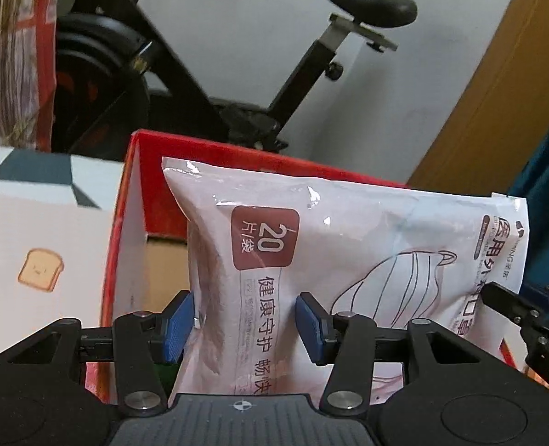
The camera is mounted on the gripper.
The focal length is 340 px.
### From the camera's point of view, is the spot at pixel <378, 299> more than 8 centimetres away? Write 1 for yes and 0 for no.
1

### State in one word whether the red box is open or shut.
Open

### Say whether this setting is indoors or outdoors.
Indoors

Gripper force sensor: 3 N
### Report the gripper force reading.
3 N

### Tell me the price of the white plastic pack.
Can't tell from the photo

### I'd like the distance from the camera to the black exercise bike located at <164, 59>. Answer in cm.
74.4

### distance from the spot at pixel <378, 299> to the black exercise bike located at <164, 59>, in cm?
79.0

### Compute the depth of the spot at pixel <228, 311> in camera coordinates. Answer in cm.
14.0

